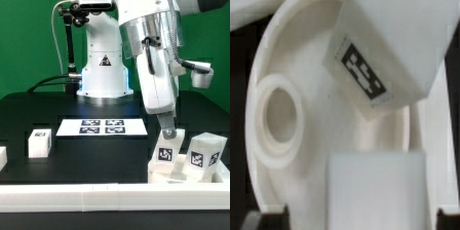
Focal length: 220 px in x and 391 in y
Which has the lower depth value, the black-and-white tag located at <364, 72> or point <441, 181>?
The black-and-white tag located at <364, 72>

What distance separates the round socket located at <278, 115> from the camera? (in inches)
Around 6.1 in

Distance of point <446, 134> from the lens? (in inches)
Around 5.7 in

